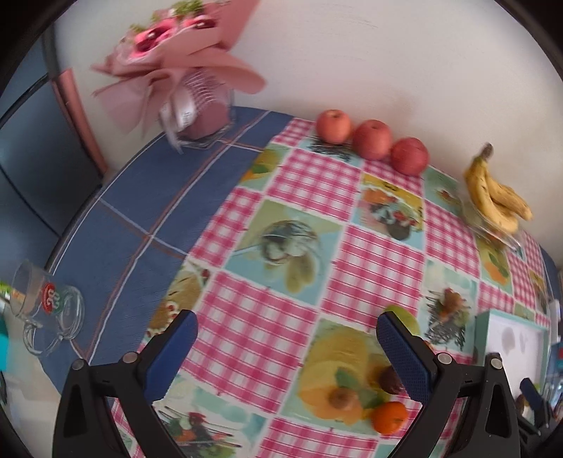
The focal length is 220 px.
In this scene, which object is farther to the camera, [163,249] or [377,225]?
[377,225]

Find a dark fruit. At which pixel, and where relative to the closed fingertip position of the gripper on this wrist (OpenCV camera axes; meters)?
(389, 379), offset (0.102, 0.093, 0.033)

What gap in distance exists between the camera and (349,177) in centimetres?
31.4

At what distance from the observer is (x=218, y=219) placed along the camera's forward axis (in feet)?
0.898

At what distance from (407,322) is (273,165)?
0.927ft

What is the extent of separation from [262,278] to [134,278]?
16.8 cm

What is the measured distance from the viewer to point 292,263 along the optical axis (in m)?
0.247

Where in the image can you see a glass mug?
[46,310]

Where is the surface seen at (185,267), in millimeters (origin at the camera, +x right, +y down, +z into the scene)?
(-120, 23, 239)

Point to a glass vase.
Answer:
[197, 116]

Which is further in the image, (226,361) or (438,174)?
(438,174)

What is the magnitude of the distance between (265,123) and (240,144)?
92 mm

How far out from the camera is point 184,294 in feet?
0.734

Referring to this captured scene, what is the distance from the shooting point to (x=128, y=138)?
2.346ft

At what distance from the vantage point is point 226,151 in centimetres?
34.5

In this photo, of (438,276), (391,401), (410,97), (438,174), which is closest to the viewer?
(391,401)

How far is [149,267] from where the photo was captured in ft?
0.775

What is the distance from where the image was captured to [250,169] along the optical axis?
1.047 feet

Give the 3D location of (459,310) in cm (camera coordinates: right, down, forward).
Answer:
(24.3, 8.6, 21.9)

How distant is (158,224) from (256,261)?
0.156 metres
